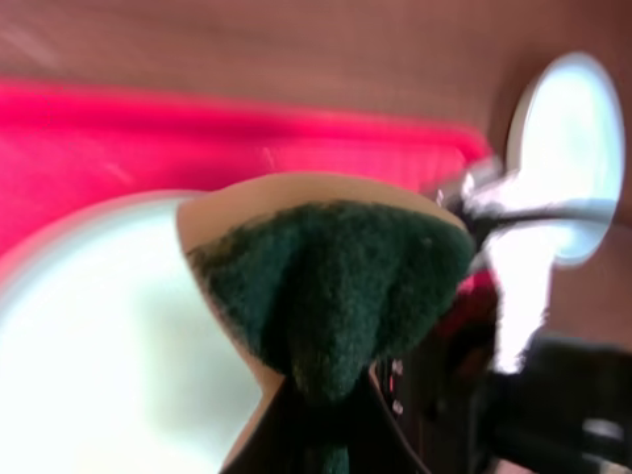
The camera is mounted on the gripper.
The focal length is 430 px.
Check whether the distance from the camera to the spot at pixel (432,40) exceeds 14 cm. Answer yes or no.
yes
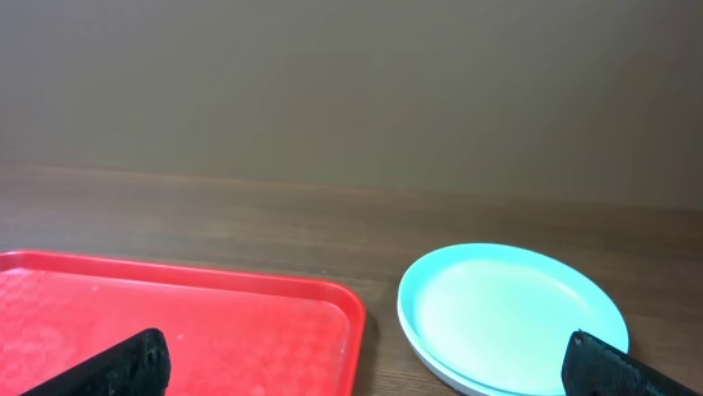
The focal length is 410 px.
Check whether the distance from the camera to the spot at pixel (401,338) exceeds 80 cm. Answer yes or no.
no
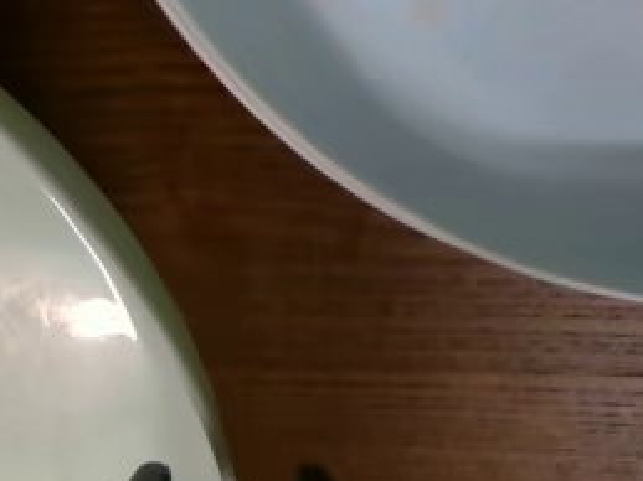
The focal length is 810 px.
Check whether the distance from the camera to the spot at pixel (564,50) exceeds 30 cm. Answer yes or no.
no
